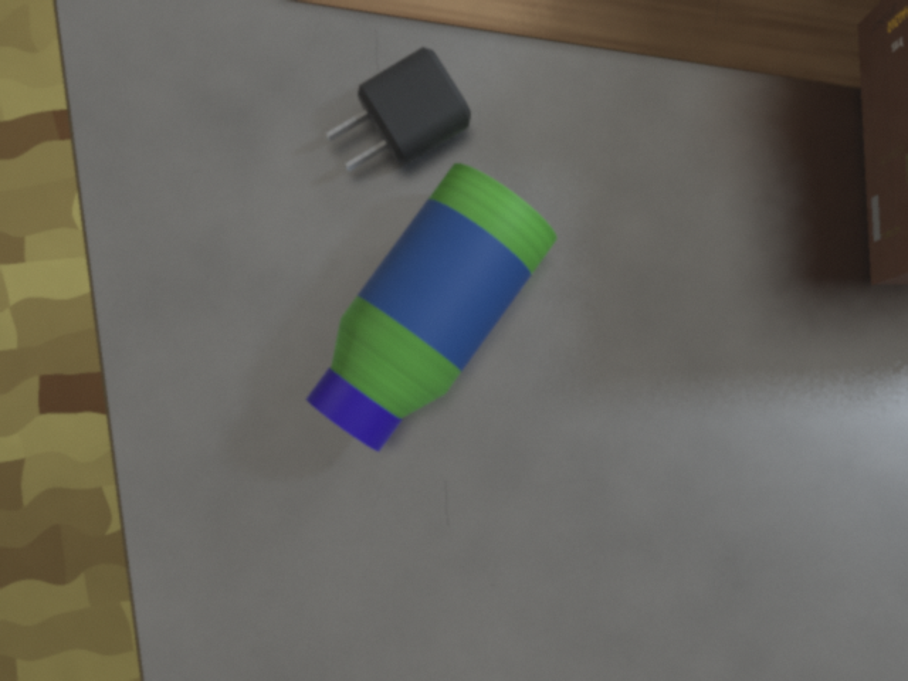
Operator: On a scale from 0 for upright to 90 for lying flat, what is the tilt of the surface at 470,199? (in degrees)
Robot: 68°
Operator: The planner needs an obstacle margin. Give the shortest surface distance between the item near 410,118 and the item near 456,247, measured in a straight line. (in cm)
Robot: 1.3 cm
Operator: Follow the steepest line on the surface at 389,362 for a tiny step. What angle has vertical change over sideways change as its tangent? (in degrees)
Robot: 25°
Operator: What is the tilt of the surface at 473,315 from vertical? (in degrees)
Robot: 47°
